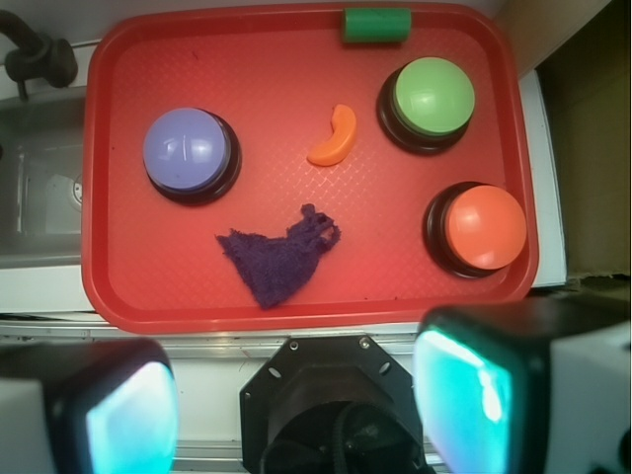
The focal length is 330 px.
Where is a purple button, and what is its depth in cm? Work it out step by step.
Pixel: (185, 149)
Opposite edges: (143, 155), (239, 155)
Size in the image = 239 - 143 = 96 px
Real size ~ 8.0 cm
Distance from the camera = focal length * real size / size in the image = 330 * 8.0 / 96 = 27.5 cm
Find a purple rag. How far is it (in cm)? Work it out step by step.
Pixel: (279, 255)
Opposite edges: (240, 276), (328, 217)
Size in the image = sqrt((328 - 240)**2 + (276 - 217)**2) = 106 px
Real size ~ 9.3 cm
Distance from the camera = focal length * real size / size in the image = 330 * 9.3 / 106 = 29.0 cm
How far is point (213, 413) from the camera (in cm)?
28.5
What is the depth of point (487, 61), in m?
0.310
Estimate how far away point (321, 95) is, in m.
0.305
